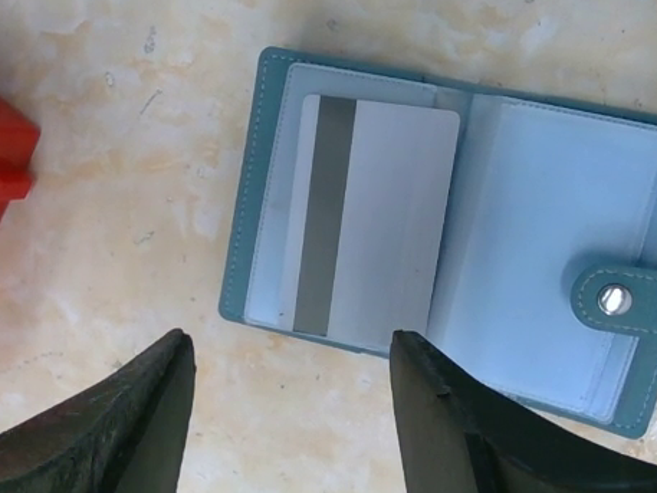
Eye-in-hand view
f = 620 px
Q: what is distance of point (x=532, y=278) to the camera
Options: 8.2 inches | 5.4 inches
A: 8.2 inches
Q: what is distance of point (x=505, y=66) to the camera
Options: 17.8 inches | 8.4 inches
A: 8.4 inches
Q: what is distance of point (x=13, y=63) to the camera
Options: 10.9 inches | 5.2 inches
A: 10.9 inches
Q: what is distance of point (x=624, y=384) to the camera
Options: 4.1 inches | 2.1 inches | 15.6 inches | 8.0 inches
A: 8.0 inches
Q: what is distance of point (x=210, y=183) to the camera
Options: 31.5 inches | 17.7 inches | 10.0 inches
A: 10.0 inches
